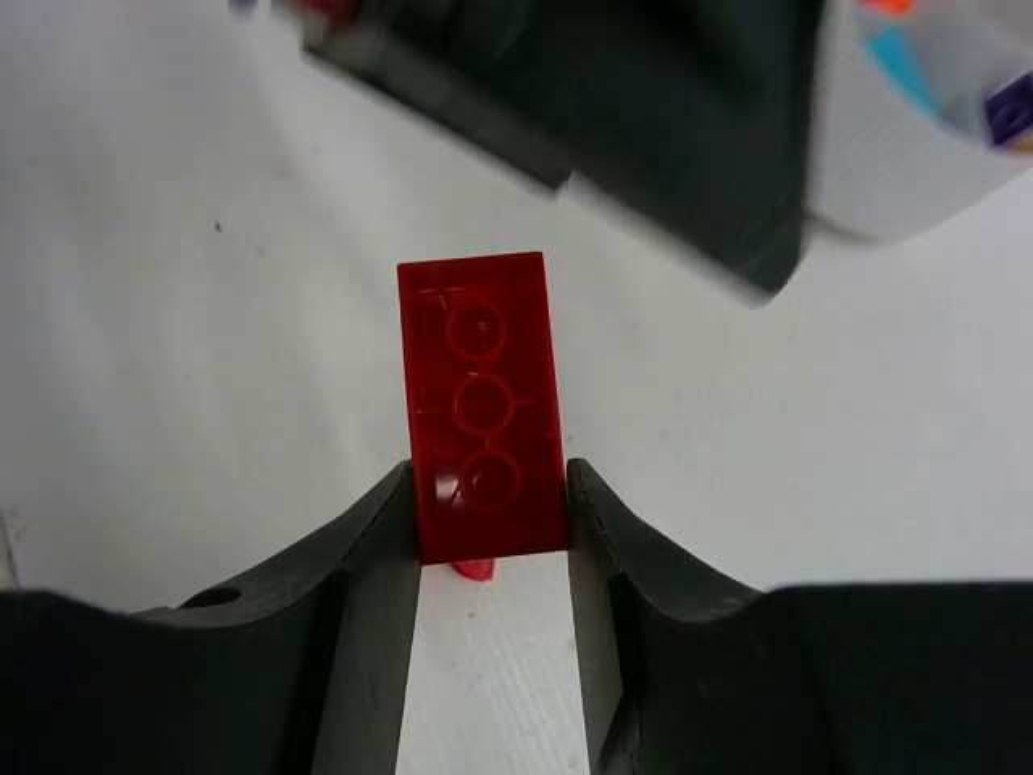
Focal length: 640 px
- The red lego brick at (486, 439) is how far from the camera (cm)? Format: JSON
- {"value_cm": 13.5}
- Hey, how wide's the red lego brick at (486, 439) (cm)? Format: JSON
- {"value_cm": 3.2}
- Along its longest axis, how long is the red lego brick at (486, 439) (cm)? Format: JSON
- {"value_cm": 6.5}
- The red lego brick at (486, 439) and the white divided dish at (894, 168): distance (cm)? Format: JSON
- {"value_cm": 29.4}
